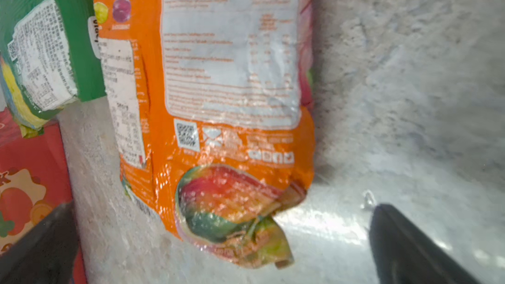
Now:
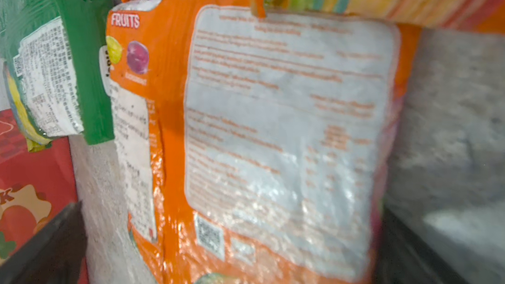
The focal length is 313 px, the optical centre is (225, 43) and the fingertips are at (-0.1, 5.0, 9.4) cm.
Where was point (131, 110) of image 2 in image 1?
[118, 55]
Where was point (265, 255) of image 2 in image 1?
[228, 132]
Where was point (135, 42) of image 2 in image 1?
out of view
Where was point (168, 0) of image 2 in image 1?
out of view
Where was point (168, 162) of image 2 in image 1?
[151, 87]
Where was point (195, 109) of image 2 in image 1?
[169, 33]
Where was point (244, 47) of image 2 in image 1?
out of view
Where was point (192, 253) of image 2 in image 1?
[175, 156]
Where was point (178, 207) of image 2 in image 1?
[162, 121]
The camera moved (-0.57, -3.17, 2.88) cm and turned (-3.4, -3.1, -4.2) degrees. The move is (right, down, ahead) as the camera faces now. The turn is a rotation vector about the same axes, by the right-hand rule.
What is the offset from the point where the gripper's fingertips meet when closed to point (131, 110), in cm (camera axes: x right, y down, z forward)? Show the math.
In image 1: (118, 55)
Lens distortion: small
Without the rotation = (118, 55) rotated by (3.4, 3.1, 4.2) degrees = (137, 29)
Disparity in y = 29 - 110 = -81 px
Pixels from centre = 29 - 43 = -14 px
Depth = (focal length * move down - pixels from centre * move ahead) / disparity = (313 * (-3.17) - (-14) * 2.88) / (-81) = (-992.21 - (-40.32)) / (-81) = -951.89 / (-81) = 11.8 cm
Right of the camera = (x - centre x) * depth / focal length = (131 - 225) * 11.8 / 313 = -3.5 cm
Down from the camera = (y - centre y) * depth / focal length = (110 - 43) * 11.8 / 313 = 2.5 cm
From the fingertips = (right, down, depth) - fingertips = (-3.5, 2.5, 11.8) - (-0.1, 5.0, 9.4) = (-3.4, -2.5, 2.4) cm
Is that point where the fingertips would close? no
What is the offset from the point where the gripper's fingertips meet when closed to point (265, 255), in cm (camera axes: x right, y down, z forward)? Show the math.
In image 1: (228, 132)
Lens distortion: small
Without the rotation = (228, 132) rotated by (3.4, 3.1, 4.2) degrees = (239, 113)
Disparity in y = 113 - 255 = -142 px
Pixels from centre = 113 - 43 = 70 px
Depth = (focal length * move down - pixels from centre * move ahead) / disparity = (313 * (-3.17) - 70 * 2.88) / (-142) = (-992.21 - 201.6) / (-142) = -1193.81 / (-142) = 8.4 cm
Right of the camera ~ 1.1 cm
Down from the camera ~ 5.3 cm
From the fingertips = (right, down, depth) - fingertips = (1.1, 5.3, 8.4) - (-0.1, 5.0, 9.4) = (1.2, 0.3, -1.0) cm
Is that point where the fingertips would close? yes
